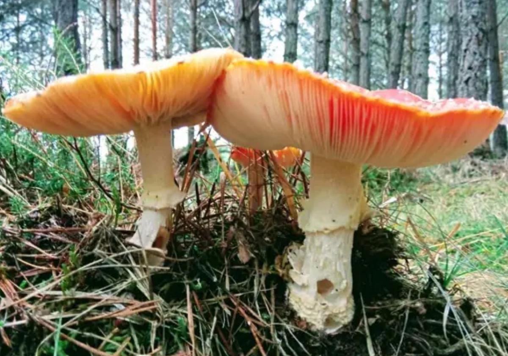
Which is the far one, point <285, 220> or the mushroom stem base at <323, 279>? That's point <285, 220>.
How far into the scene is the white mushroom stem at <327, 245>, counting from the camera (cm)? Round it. 40 centimetres or so.
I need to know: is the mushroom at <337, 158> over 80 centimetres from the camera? No.
